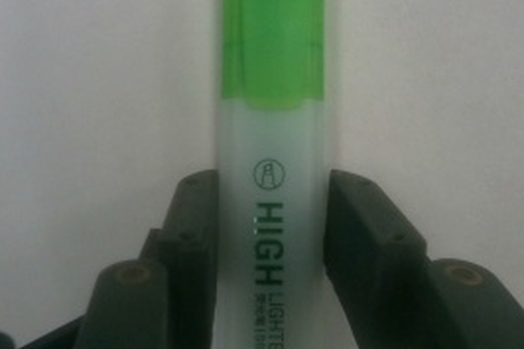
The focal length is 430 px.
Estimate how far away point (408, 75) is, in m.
0.11
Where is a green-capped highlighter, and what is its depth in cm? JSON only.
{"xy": [272, 170], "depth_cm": 8.3}
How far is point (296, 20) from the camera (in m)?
0.08
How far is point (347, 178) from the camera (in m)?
0.09
